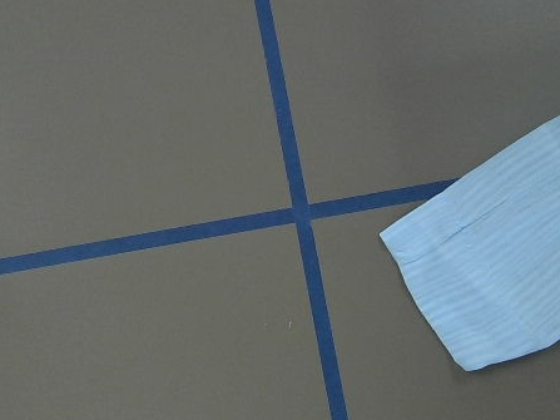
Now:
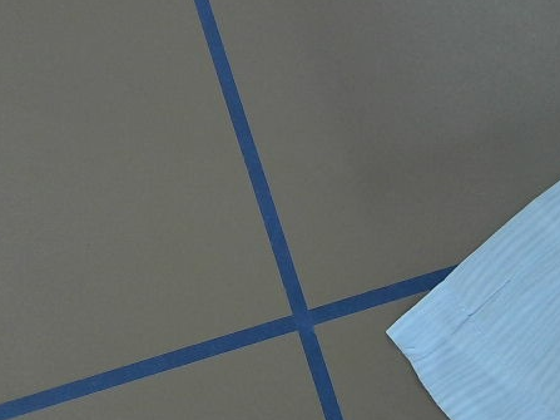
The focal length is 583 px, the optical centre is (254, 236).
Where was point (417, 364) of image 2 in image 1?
[405, 267]
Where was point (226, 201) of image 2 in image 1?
[241, 89]
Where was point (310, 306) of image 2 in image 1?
[310, 201]
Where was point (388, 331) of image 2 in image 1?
[382, 234]
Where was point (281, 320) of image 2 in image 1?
[280, 211]
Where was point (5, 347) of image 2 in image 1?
[14, 206]
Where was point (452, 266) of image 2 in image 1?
[454, 179]
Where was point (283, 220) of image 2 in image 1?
[295, 114]
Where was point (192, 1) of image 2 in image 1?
out of view
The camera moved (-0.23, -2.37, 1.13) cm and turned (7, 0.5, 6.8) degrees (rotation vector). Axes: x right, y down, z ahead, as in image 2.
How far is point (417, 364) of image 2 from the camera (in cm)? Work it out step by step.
Same point in image 1: (405, 267)
Lens distortion: small
With the camera's turn undone = (405, 267) rotated by (-7, -0.5, -6.8) degrees = (408, 321)
Disparity in y = 321 − 364 = -43 px
Pixels from centre = 321 − 236 = 85 px
Depth = (focal length × move down − pixels from centre × move ahead) ÷ disparity = (583 × (-2.37) − 85 × 1.13) ÷ (-43) = (-1381.71 − 96.05) ÷ (-43) = -1477.76 ÷ (-43) = 34.4 cm
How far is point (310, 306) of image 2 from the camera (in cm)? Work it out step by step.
Same point in image 1: (310, 201)
Lens distortion: small
With the camera's turn undone = (310, 201) rotated by (-7, -0.5, -6.8) degrees = (305, 266)
Disparity in y = 266 − 306 = -40 px
Pixels from centre = 266 − 236 = 30 px
Depth = (focal length × move down − pixels from centre × move ahead) ÷ disparity = (583 × (-2.37) − 30 × 1.13) ÷ (-40) = (-1381.71 − 33.9) ÷ (-40) = -1415.61 ÷ (-40) = 35.4 cm
